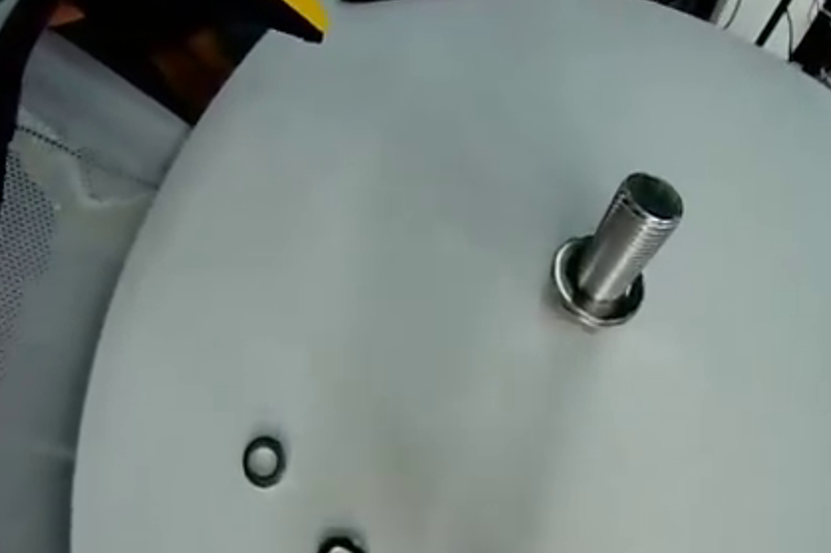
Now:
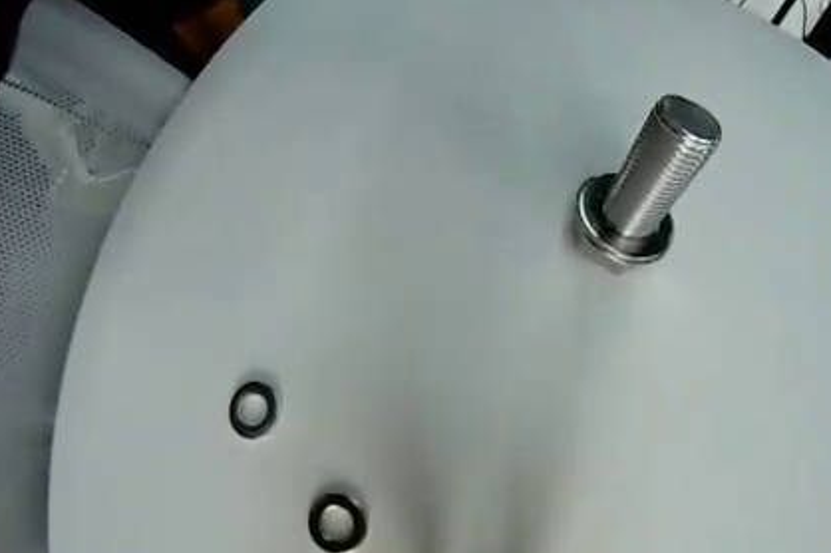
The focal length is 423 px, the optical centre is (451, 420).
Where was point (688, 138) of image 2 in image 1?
[650, 219]
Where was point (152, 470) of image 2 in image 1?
[171, 512]
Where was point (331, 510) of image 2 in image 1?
[335, 551]
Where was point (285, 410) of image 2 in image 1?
[293, 462]
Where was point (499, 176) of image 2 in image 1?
[483, 238]
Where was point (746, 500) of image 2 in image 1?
[712, 534]
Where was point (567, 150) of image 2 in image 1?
[547, 208]
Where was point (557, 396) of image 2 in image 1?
[534, 449]
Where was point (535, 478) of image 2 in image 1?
[515, 521]
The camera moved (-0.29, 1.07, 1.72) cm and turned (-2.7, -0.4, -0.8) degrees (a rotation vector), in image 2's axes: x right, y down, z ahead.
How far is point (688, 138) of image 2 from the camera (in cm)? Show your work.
Same point in image 1: (650, 219)
Lens distortion: too large to triangulate
Estimated depth ≈ 7.2 cm
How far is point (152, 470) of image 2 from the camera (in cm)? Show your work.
Same point in image 1: (171, 512)
Lens distortion: too large to triangulate
Estimated depth ≈ 12.6 cm
